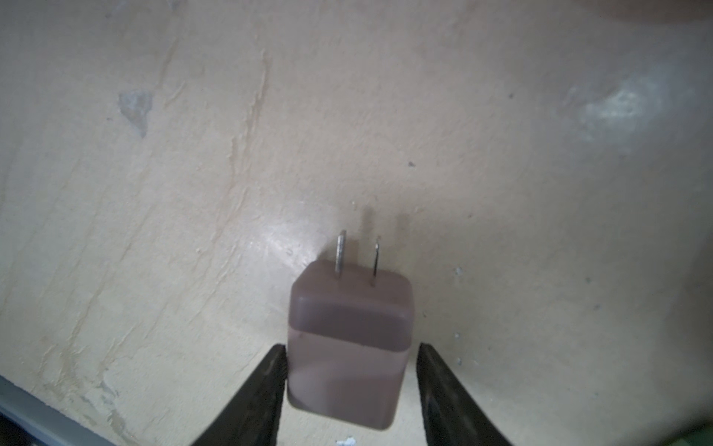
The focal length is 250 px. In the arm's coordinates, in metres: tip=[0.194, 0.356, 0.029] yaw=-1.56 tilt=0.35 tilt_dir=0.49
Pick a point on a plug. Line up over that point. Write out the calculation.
Plug: pixel (349, 320)
Where the gripper would land: (349, 363)
Gap right in the image: about 0.002 m
Gap up in the image: about 0.024 m
Image right, in the arm's axes = (cos(yaw), sin(yaw)) = (cos(-1.56), sin(-1.56)) = (0.011, -1.000)
Image up, in the arm's axes = (-sin(yaw), cos(yaw)) = (1.000, 0.011)
Move = gap right * image right + gap up * image up = 0.002 * (0.011, -1.000) + 0.024 * (1.000, 0.011) = (0.024, -0.002) m
New position = tip + move = (0.194, 0.356) + (0.024, -0.002) = (0.218, 0.354) m
Distance to move = sqrt(0.024^2 + (-0.002)^2) = 0.024 m
Already lined up (within 0.02 m)? 0.024 >= 0.02, so no
